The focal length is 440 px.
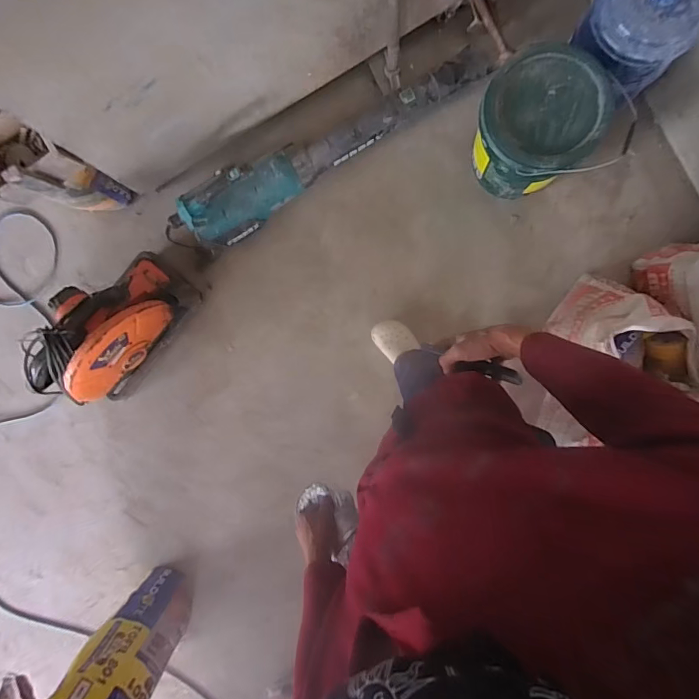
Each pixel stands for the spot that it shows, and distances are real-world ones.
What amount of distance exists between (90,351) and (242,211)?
567mm

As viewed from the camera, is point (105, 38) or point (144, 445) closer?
point (105, 38)

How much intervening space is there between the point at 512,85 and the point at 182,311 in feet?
3.56

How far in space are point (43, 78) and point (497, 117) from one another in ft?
3.24

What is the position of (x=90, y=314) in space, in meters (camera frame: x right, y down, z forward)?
(-0.724, -0.097, 1.228)

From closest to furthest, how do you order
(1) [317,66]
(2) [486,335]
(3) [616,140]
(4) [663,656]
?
(4) [663,656], (2) [486,335], (3) [616,140], (1) [317,66]

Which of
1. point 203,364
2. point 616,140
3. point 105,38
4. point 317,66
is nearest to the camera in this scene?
point 105,38

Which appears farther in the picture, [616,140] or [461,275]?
[461,275]

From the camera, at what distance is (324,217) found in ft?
4.58

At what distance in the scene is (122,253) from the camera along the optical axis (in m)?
1.46

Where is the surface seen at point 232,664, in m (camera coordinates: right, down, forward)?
(-0.394, 1.064, 1.480)

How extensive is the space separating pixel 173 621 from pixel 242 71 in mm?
1558

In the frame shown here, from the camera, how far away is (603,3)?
1.01 metres

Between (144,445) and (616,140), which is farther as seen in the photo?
(144,445)

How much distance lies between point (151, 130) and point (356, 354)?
844mm

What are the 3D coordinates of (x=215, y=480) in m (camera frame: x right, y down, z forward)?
(-0.457, 0.447, 1.493)

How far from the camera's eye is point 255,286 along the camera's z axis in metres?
1.43

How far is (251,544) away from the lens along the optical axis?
150.8cm

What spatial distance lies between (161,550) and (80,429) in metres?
0.50

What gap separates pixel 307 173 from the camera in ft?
4.31

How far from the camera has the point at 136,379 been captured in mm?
1414

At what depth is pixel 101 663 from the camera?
1.11m

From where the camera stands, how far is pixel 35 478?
4.886 ft
